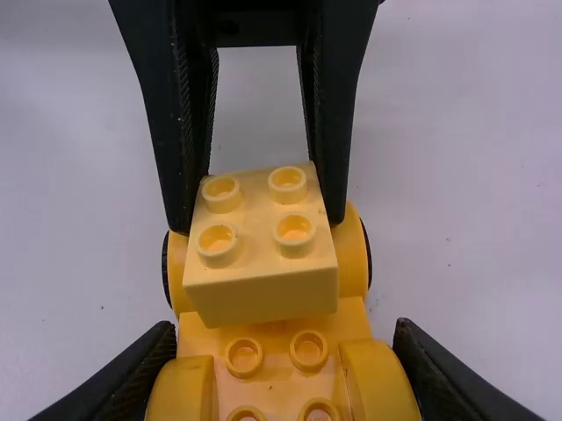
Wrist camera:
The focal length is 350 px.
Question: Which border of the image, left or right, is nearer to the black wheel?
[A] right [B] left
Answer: A

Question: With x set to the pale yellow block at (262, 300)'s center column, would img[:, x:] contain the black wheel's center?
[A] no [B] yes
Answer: B

